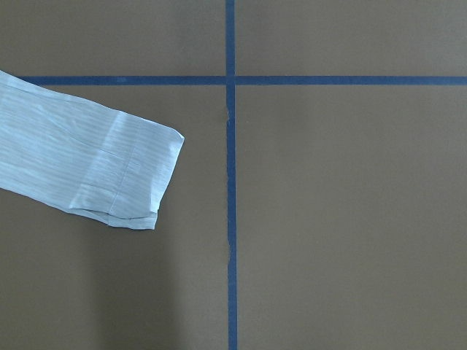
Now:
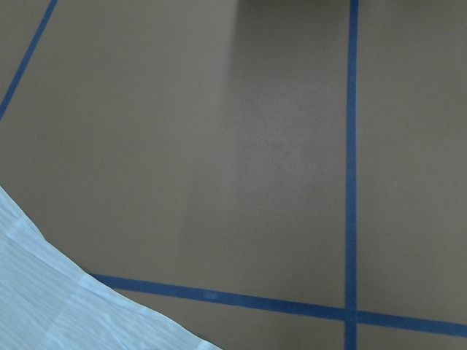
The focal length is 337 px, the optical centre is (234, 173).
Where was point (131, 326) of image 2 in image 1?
[61, 110]
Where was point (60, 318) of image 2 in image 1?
[0, 113]
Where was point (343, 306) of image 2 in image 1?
[224, 74]
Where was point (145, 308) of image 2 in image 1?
[69, 96]
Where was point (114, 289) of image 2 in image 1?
[39, 85]
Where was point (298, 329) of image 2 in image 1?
[192, 95]
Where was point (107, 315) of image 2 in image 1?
[39, 105]
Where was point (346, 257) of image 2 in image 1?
[226, 37]
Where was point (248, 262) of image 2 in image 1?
[148, 51]
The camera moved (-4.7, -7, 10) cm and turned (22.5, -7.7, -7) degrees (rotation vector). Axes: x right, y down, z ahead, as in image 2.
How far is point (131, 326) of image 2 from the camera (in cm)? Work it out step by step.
Same point in image 1: (61, 110)
Lens distortion: small
Corrected for the turn = (61, 110) rotated by (-22.5, 7.7, 7) degrees = (116, 227)
Disparity in y = 227 − 326 = -99 px
Pixels from centre = 227 − 173 = 54 px
Depth = (focal length × move down − pixels from centre × move ahead) / disparity = (337 × (-7) − 54 × 10) / (-99) = (-2359 − 540) / (-99) = -2899 / (-99) = 29.3 cm
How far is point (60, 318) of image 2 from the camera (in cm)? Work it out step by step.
Same point in image 1: (0, 113)
Lens distortion: small
Corrected for the turn = (0, 113) rotated by (-22.5, 7.7, 7) degrees = (63, 223)
Disparity in y = 223 − 318 = -95 px
Pixels from centre = 223 − 173 = 50 px
Depth = (focal length × move down − pixels from centre × move ahead) / disparity = (337 × (-7) − 50 × 10) / (-95) = (-2359 − 500) / (-95) = -2859 / (-95) = 30.1 cm
